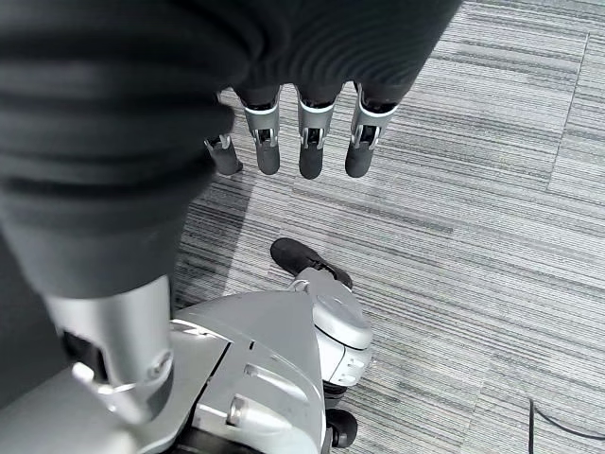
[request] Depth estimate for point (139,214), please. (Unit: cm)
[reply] 6.1 cm
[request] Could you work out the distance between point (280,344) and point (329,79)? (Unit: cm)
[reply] 12.9 cm
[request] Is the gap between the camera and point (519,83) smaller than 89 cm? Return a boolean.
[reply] true
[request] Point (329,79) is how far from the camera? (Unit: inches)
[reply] 3.6 in
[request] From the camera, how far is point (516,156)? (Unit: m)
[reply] 0.536 m
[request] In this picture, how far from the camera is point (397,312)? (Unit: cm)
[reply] 57.3 cm
